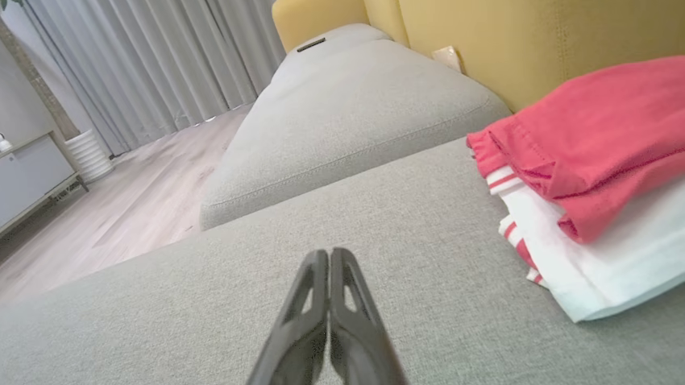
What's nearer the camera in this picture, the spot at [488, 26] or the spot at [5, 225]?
The spot at [488, 26].
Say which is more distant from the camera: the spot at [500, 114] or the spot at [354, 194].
The spot at [500, 114].
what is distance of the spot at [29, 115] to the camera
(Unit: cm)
304 cm.
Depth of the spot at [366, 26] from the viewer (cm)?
214 cm.
